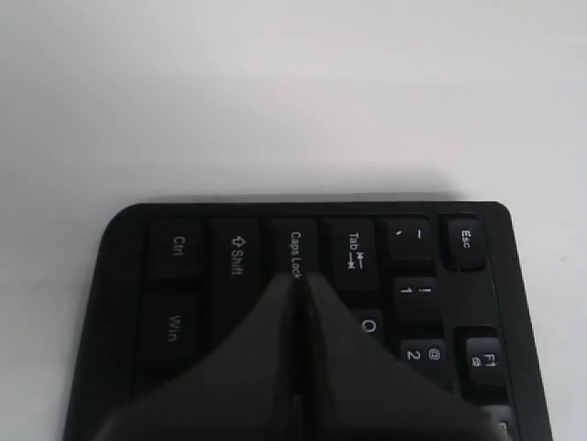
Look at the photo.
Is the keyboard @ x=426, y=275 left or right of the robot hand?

Easy: right.

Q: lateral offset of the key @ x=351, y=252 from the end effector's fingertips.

Best guess: 0.018 m to the right.

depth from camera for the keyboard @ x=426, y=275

It's about 0.148 m away.

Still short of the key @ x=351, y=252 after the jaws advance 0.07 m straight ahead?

No

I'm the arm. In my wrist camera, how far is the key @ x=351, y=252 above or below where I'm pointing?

About 0.007 m up.

